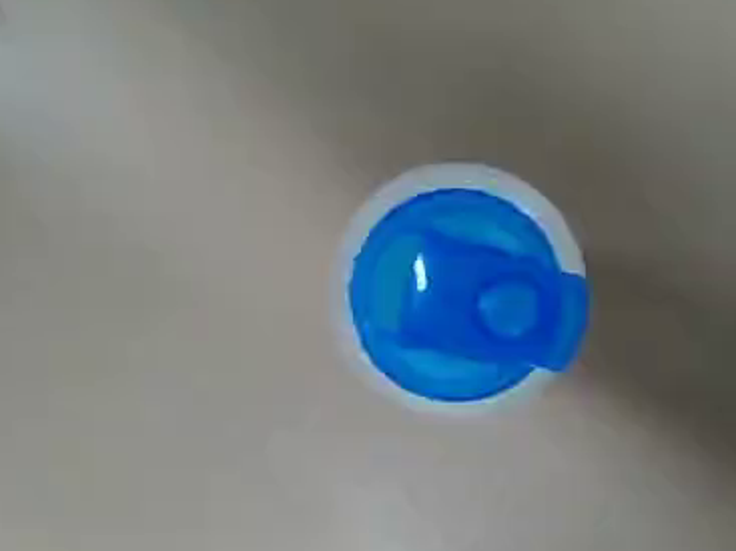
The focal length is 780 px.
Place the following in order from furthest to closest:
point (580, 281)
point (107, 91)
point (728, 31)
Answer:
1. point (107, 91)
2. point (728, 31)
3. point (580, 281)

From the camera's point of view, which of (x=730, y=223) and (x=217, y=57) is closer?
(x=730, y=223)

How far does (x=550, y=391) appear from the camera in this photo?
0.46 metres

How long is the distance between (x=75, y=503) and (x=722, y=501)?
402mm

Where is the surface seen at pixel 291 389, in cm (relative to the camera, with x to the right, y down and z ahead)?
(-4.6, 7.0, 47.6)

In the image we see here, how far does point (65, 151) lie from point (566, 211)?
0.992ft

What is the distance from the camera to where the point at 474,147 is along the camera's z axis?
1.511ft

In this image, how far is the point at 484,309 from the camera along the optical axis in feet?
0.69

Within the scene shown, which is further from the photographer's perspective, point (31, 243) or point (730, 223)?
point (31, 243)

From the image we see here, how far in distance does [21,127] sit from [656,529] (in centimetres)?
45.6

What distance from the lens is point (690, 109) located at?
44.4 centimetres

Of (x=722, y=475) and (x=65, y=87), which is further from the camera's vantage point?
(x=65, y=87)

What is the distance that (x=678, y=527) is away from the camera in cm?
44.5

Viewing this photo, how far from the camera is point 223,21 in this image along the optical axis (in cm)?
48.0

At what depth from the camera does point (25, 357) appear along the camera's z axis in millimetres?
498

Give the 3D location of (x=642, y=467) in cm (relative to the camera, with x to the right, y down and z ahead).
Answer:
(16.5, 11.6, 44.8)

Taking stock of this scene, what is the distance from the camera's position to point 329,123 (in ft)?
1.55

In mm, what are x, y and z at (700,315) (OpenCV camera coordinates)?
(196, 23, 443)

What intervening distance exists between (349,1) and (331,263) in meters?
0.15

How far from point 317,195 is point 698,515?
0.984 feet

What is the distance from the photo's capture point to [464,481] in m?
0.46

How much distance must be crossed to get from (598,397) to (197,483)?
0.25m

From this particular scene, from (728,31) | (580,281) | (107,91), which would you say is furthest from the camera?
(107,91)
